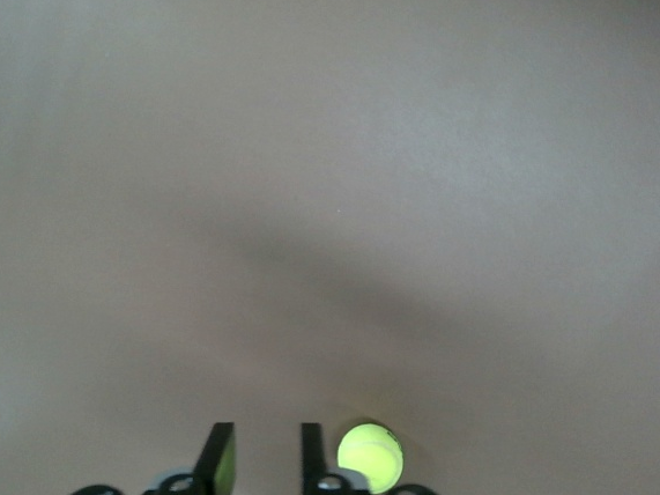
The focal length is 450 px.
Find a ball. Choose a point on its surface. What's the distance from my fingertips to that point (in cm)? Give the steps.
Where the fingertips would meet: at (265, 448), depth: about 16.4 cm
Ball: at (370, 456), depth: about 43.3 cm
Forward = object depth - fingertip depth = 43.3 - 16.4 = 26.9 cm
Right of the fingertips: about 8.5 cm
Down from the fingertips: about 10.9 cm
Straight-line distance = sqrt(forward^2 + right^2 + down^2) = sqrt(26.9^2 + 8.5^2 + 10.9^2) = 30.2 cm
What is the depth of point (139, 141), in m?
0.485
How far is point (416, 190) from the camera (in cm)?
42.5
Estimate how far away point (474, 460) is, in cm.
45.6
